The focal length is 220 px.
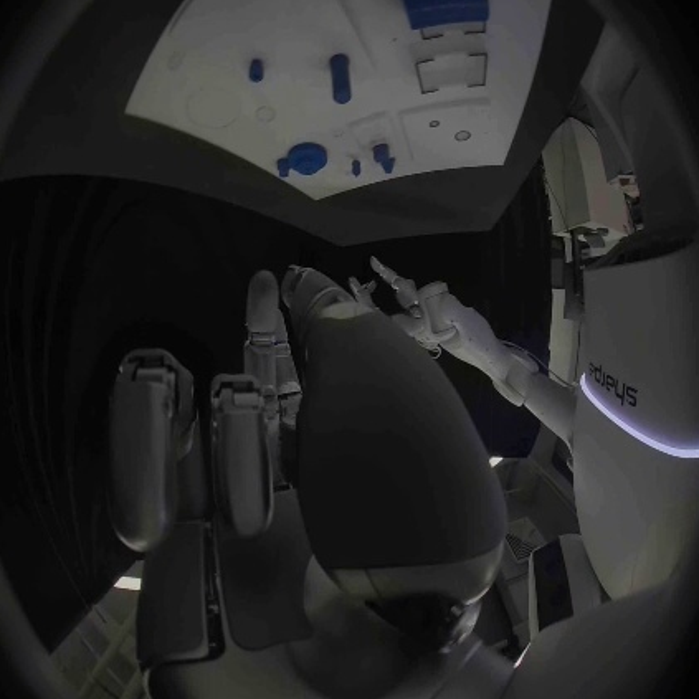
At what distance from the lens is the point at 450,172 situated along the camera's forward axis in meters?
0.337

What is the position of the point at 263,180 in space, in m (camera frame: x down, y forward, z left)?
(-0.250, 0.344, 0.152)

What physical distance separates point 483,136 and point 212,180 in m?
0.433

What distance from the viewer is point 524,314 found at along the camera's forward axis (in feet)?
3.755

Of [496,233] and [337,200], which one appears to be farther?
[496,233]

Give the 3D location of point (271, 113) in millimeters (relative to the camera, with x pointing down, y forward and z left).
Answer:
(-218, 189, 83)

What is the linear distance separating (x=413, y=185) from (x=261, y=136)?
30.0 cm

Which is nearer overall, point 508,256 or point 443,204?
point 443,204

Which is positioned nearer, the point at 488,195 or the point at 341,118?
the point at 341,118

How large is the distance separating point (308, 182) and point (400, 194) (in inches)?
7.95

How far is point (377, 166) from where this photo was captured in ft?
1.080

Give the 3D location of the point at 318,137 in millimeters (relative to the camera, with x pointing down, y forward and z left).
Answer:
(-233, 251, 38)

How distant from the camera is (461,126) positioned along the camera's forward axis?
216 millimetres

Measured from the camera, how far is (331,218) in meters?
0.579

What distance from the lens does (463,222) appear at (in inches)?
23.24

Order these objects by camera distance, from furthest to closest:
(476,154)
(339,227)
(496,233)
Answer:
(496,233) > (339,227) > (476,154)

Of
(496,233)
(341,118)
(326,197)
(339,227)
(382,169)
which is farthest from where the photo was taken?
(496,233)

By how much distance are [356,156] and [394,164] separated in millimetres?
66

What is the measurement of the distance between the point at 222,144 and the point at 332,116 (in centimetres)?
15.3

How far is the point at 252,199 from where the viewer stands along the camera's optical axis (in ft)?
1.318

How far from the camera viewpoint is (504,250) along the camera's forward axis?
1.164 m

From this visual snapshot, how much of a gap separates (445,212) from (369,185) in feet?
0.814

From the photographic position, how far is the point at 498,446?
4.131 ft
